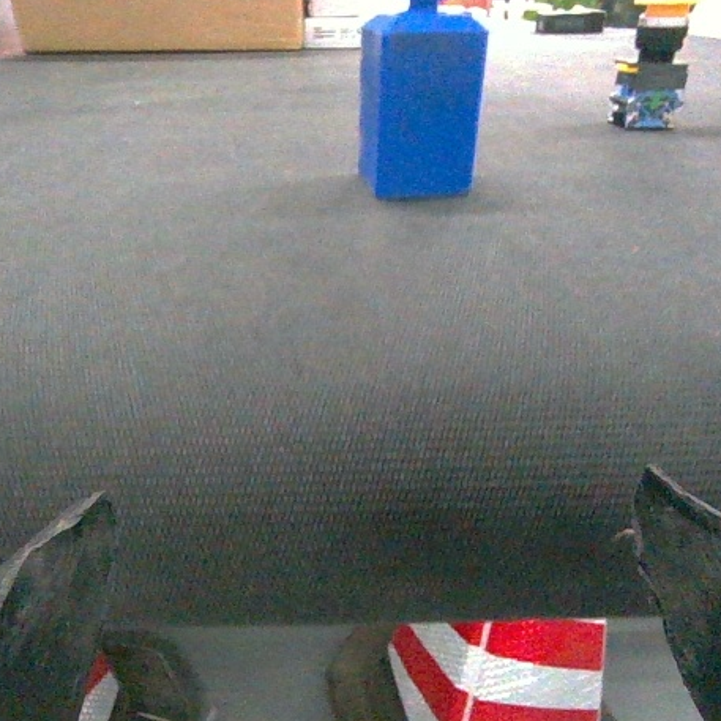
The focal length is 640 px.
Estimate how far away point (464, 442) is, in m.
0.157
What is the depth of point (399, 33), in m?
0.255
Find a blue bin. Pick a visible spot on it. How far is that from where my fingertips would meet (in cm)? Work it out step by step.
Where the fingertips would meet: at (372, 517), depth ≈ 10.0 cm
Blue bin: at (423, 57), depth ≈ 26.1 cm
Forward = object depth - fingertip depth = 26.1 - 10.0 = 16.1 cm
Right of the fingertips ≈ 3.5 cm
Down from the fingertips ≈ -15.3 cm
Distance = √(forward² + right² + down²) = √(16.1² + 3.5² + (-15.3)²) = 22.5 cm
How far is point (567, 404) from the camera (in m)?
0.162
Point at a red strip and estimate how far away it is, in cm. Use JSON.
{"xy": [546, 642], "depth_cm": 61.7}
